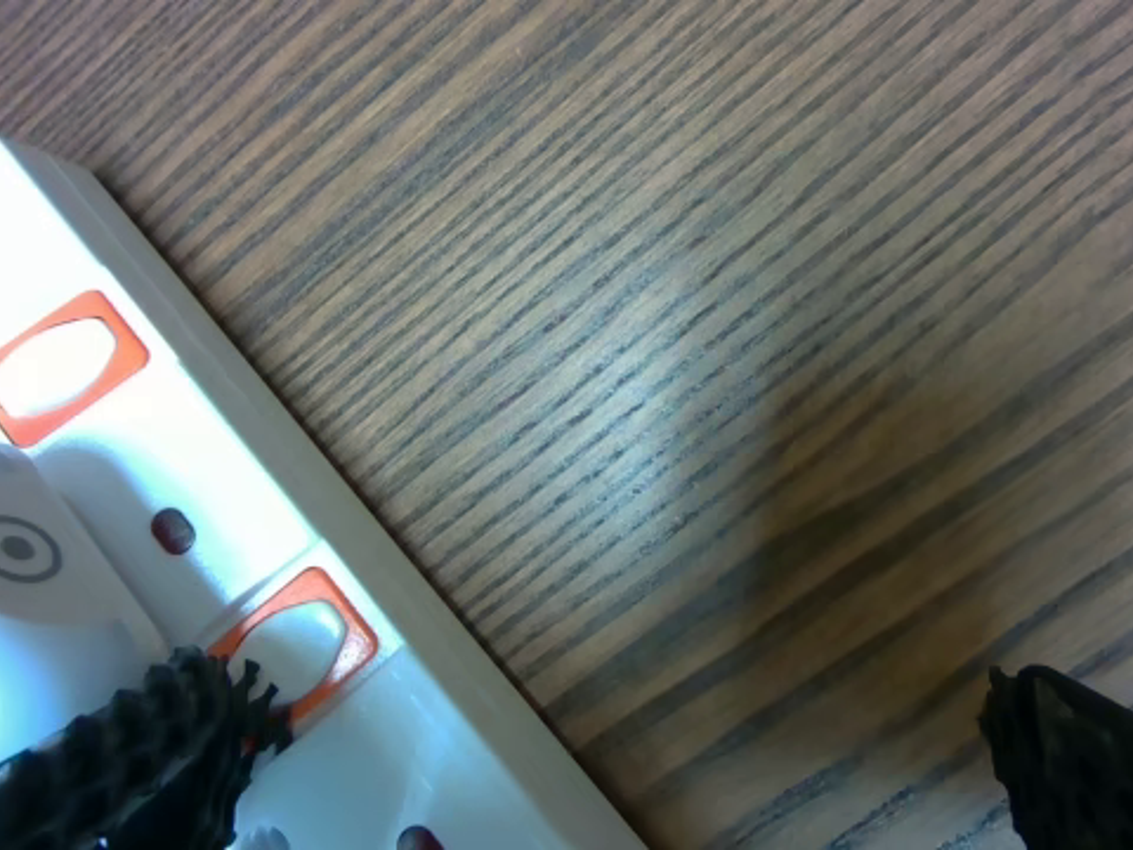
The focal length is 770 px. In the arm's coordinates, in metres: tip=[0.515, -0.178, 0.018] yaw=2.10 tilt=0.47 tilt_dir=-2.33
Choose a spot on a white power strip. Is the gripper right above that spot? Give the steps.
White power strip: pixel (62, 355)
Going straight down, the gripper lands at: (658, 646)
Offset right in the image ≈ -0.085 m
Offset up in the image ≈ 0.044 m
Image right, in the arm's axes = (cos(yaw), sin(yaw)) = (cos(2.10), sin(2.10)) = (-0.505, 0.863)
Image up, in the arm's axes = (-sin(yaw), cos(yaw)) = (-0.863, -0.505)
Move = offset right * image right + offset up * image up = -0.085 * (-0.505, 0.863) + 0.044 * (-0.863, -0.505) = (0.005, -0.096) m
Target = tip + move = (0.515, -0.178) + (0.005, -0.096) = (0.520, -0.274) m
Length of the move = sqrt(0.005^2 + (-0.096)^2) = 0.096 m
Lined up (within 0.02 m)? 0.096 >= 0.02, so no
